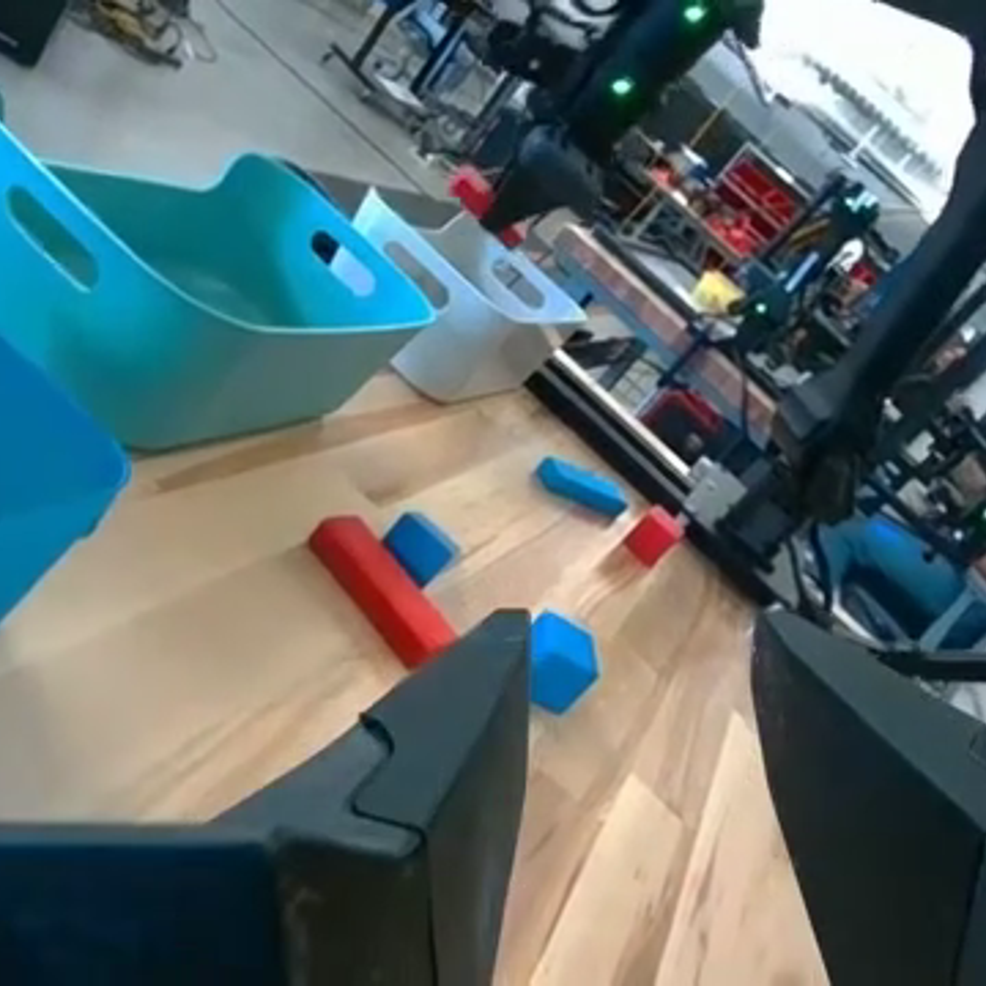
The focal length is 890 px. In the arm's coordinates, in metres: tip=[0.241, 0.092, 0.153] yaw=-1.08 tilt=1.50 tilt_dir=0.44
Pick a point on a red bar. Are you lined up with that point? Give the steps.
Red bar: at (409, 620)
Going straight down, the gripper lands: below the picture
Offset right in the picture ≈ 0.020 m
Offset up in the picture ≈ 0.222 m
Picture right, in the arm's axes = (cos(yaw), sin(yaw)) = (cos(-1.08), sin(-1.08)) = (0.471, -0.882)
Picture up, in the arm's axes = (-sin(yaw), cos(yaw)) = (0.882, 0.471)
Move = offset right × picture right + offset up × picture up = 0.020 × (0.471, -0.882) + 0.222 × (0.882, 0.471) = (0.205, 0.087) m
Goal = tip + move = (0.241, 0.092) + (0.205, 0.087) = (0.446, 0.179) m
Length of the move = √(0.205² + 0.087²) = 0.223 m
Lined up (within 0.02 m)? 0.223 ≥ 0.02, so no
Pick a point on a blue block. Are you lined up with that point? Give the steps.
Blue block: at (560, 645)
Going straight down, the gripper lands: below the picture
Offset right in the picture ≈ 0.087 m
Offset up in the picture ≈ 0.252 m
Picture right, in the arm's axes = (cos(yaw), sin(yaw)) = (cos(-1.08), sin(-1.08)) = (0.471, -0.882)
Picture up, in the arm's axes = (-sin(yaw), cos(yaw)) = (0.882, 0.471)
Move = offset right × picture right + offset up × picture up = 0.087 × (0.471, -0.882) + 0.252 × (0.882, 0.471) = (0.263, 0.042) m
Goal = tip + move = (0.241, 0.092) + (0.263, 0.042) = (0.504, 0.134) m
Length of the move = √(0.263² + 0.042²) = 0.266 m
Lined up (within 0.02 m)? 0.266 ≥ 0.02, so no
